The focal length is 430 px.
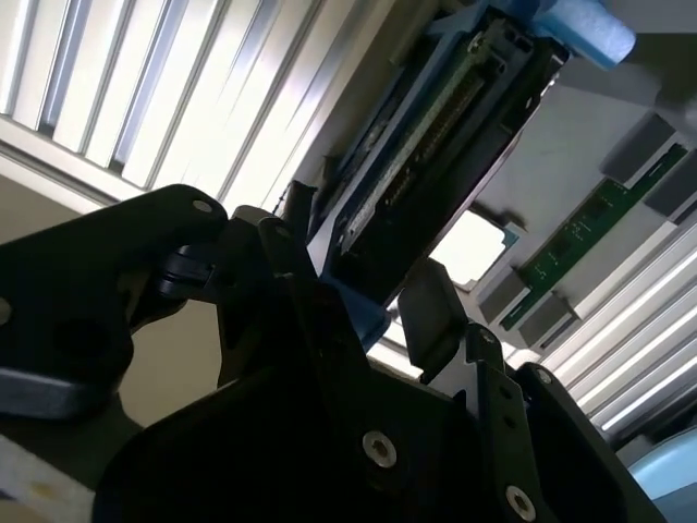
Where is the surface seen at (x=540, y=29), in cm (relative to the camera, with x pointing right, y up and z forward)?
(3.6, 4.3, 7.9)

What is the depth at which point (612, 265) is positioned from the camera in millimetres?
273

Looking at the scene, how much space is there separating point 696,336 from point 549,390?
285 mm

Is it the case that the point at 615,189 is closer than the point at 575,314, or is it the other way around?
the point at 615,189

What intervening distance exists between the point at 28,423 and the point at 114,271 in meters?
0.027

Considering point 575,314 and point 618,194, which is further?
point 575,314

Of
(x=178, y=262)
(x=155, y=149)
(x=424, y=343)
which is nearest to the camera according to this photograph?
(x=178, y=262)

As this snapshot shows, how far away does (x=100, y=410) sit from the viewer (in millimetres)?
64

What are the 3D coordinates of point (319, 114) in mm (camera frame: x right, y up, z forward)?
(-15, 81, 241)

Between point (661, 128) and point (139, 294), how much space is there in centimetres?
26.1

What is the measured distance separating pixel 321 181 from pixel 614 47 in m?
0.171

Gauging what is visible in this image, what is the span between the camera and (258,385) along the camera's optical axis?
7.6cm

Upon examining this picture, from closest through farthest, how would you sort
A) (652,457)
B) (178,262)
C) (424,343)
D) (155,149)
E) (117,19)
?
(178,262)
(424,343)
(117,19)
(155,149)
(652,457)

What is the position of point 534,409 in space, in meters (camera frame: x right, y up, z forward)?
(0.045, -0.036, 0.104)

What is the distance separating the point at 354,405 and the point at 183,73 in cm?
22.6

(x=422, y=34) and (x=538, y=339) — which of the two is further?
(x=538, y=339)

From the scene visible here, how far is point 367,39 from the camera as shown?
221 mm

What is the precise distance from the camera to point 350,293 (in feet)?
0.363

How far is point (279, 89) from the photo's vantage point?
0.237 m

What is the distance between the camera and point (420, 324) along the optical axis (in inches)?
5.40

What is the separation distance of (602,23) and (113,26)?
240 mm

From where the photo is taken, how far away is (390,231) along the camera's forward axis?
4.15 inches

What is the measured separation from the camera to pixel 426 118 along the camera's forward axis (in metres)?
0.100
